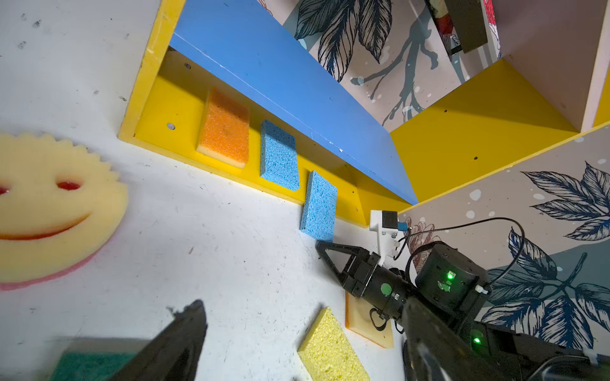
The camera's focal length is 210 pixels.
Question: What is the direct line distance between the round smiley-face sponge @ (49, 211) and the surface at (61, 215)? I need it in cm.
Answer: 0.6 cm

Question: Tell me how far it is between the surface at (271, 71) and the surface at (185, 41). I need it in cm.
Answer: 9.8 cm

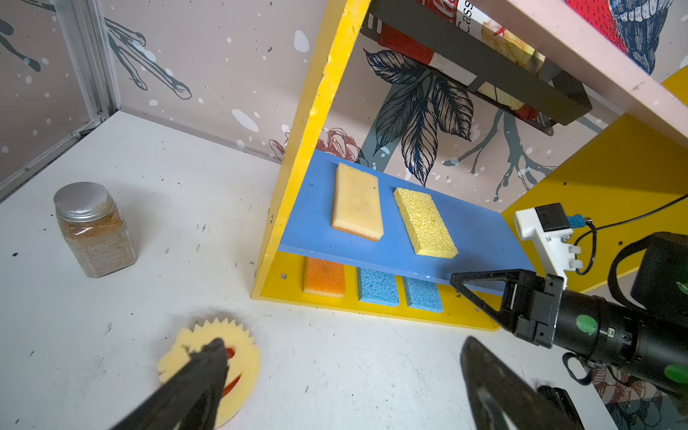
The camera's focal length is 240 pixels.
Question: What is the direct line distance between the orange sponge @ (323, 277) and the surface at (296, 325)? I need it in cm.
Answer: 7.9 cm

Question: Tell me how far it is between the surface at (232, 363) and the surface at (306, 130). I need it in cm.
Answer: 26.4 cm

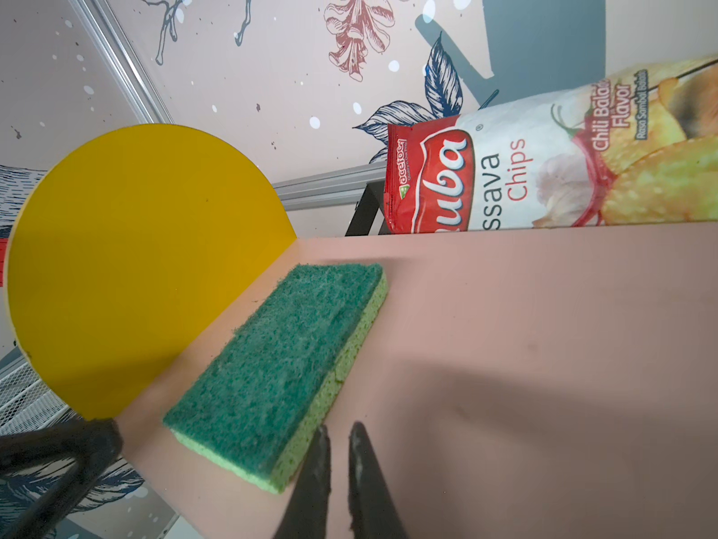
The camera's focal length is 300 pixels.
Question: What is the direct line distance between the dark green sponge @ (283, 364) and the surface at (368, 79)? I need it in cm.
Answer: 33.5 cm

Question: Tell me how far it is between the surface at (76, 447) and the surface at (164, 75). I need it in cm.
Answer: 56.5 cm

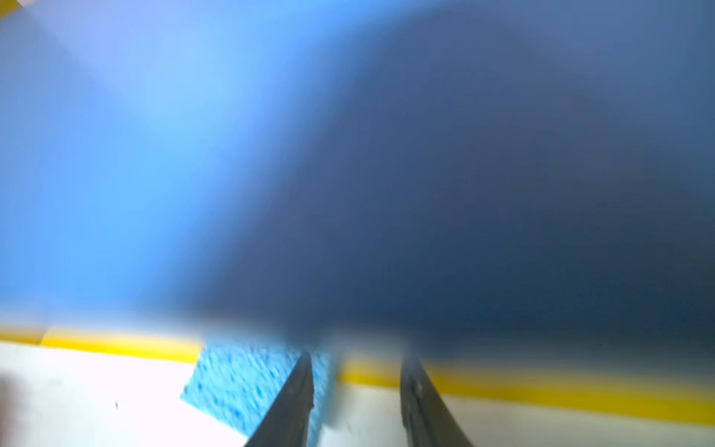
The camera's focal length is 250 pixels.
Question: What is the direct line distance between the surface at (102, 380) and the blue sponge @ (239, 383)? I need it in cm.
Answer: 13.0 cm

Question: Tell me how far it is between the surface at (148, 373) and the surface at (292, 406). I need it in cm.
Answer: 16.6 cm

